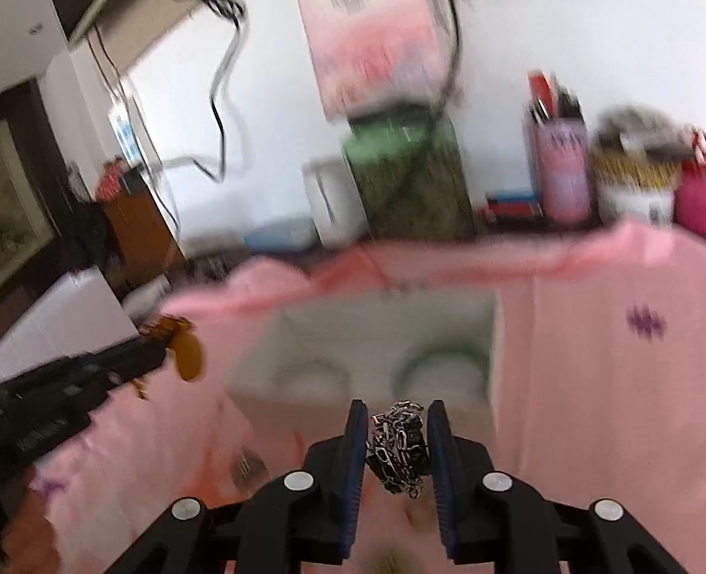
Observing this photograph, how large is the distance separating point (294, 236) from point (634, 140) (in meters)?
0.47

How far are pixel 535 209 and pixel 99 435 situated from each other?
0.59 m

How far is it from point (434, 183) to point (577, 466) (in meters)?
0.27

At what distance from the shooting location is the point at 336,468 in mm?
82

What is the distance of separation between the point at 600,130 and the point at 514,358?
30.7 centimetres

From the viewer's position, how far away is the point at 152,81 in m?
0.54

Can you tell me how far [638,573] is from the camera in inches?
1.45

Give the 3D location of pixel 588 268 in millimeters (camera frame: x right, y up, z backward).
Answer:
(211, 21, -281)

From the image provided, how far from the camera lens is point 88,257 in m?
2.02

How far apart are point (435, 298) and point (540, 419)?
110mm

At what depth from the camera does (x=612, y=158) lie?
289 millimetres

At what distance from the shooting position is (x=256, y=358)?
0.917 ft

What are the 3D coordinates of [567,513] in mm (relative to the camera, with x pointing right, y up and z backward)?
(47, -50, -60)

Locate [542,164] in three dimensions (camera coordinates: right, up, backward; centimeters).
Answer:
(20.6, 14.2, -35.5)

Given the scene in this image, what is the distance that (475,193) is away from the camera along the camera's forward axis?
464mm

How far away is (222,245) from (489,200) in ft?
1.70

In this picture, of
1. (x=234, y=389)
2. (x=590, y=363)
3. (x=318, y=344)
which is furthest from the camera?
(x=318, y=344)

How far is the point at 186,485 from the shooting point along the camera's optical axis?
0.770ft

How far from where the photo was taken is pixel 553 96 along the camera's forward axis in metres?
0.34

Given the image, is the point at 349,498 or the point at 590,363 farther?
the point at 590,363

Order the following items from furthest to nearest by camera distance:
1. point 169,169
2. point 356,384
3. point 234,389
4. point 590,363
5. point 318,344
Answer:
point 169,169 → point 318,344 → point 356,384 → point 234,389 → point 590,363

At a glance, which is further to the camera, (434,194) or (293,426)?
(434,194)

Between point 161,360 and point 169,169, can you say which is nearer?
point 161,360
